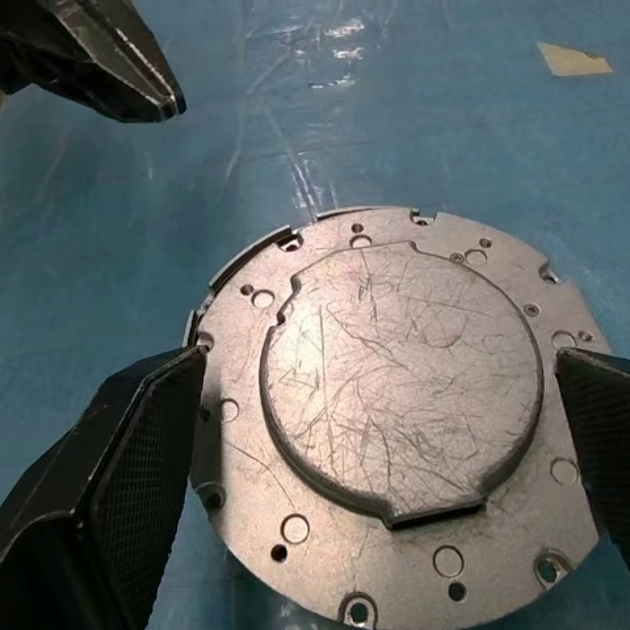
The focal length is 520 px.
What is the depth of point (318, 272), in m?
0.116
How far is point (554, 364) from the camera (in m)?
0.102
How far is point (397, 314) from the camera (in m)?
0.106
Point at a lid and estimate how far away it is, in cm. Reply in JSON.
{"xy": [402, 408], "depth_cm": 9.5}
